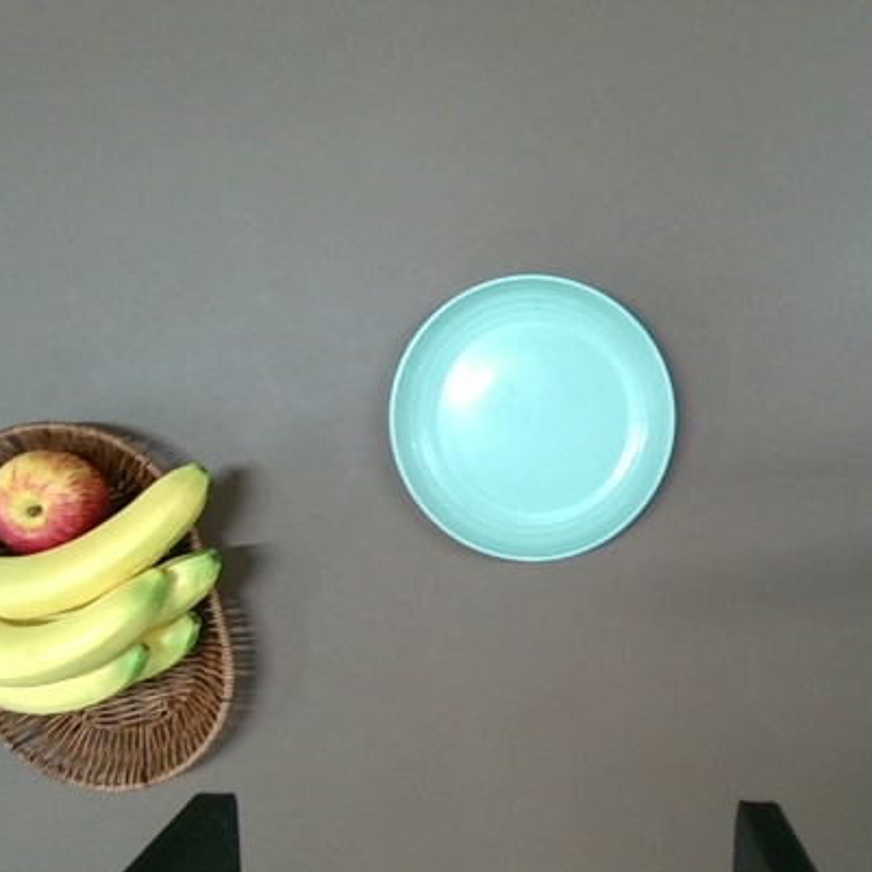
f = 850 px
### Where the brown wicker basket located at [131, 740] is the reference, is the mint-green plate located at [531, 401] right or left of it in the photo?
right

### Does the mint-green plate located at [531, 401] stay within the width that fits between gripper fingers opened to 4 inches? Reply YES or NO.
NO

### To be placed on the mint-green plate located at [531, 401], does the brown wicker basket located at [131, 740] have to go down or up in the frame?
up

